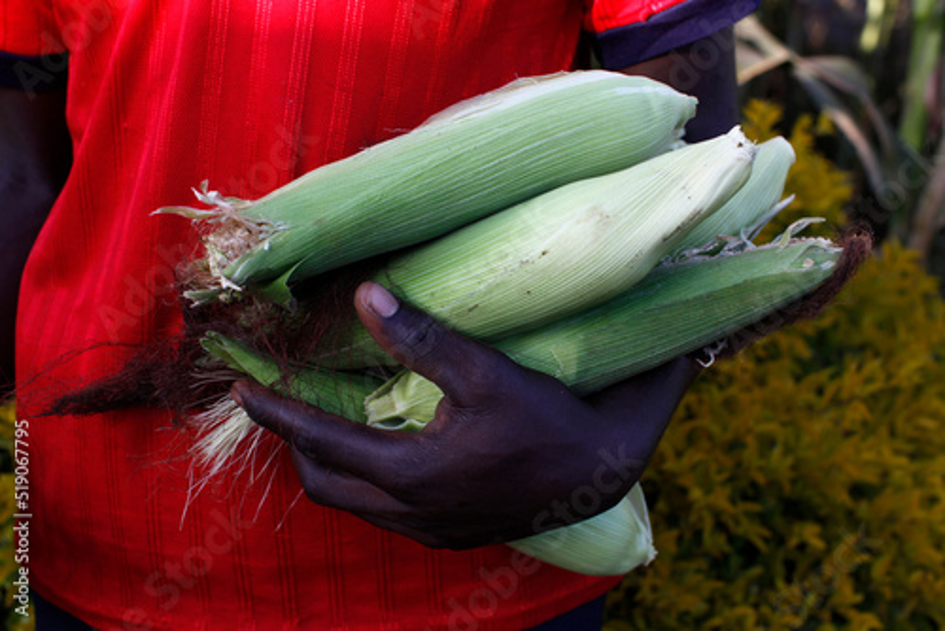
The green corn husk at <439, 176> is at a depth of 0.521 m.
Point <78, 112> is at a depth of 0.607 m.
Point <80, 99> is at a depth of 0.603 m.
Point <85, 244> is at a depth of 0.621 m.
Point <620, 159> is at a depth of 0.537 m.
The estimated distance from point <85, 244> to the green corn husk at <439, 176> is 0.210 m.
